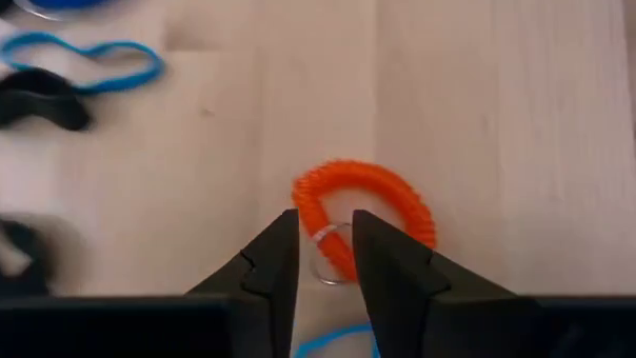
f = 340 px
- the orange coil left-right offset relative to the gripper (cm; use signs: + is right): 0.4
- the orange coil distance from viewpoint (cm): 13.0
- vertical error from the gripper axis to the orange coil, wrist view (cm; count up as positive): 0.7
